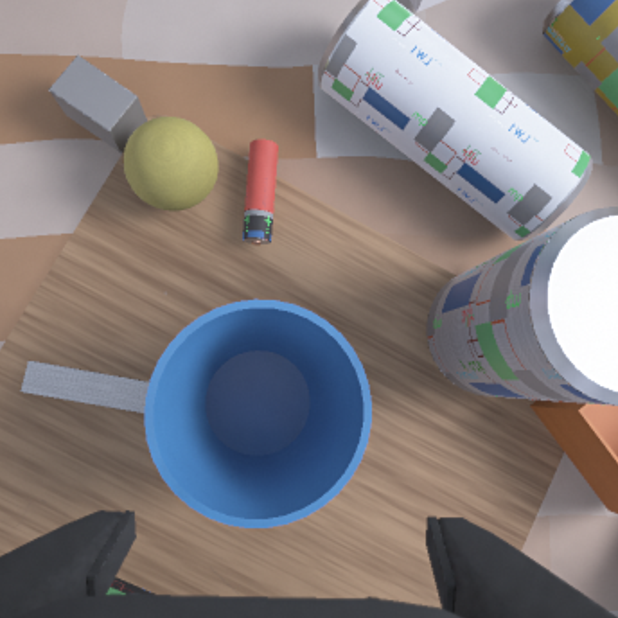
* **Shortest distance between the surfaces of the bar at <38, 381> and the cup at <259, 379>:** 0.6 inches
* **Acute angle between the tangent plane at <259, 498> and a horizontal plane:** 81 degrees
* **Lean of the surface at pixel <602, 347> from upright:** 90 degrees
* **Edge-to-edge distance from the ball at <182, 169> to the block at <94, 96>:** 0.3 inches
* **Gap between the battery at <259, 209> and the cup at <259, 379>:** 1.9 inches
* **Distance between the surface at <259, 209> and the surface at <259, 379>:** 3.3 inches
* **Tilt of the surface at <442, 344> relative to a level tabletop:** 90 degrees
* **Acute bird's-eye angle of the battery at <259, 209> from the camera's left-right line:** 86 degrees
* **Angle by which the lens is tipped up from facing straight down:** 9 degrees
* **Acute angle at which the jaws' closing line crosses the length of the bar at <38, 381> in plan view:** 9 degrees
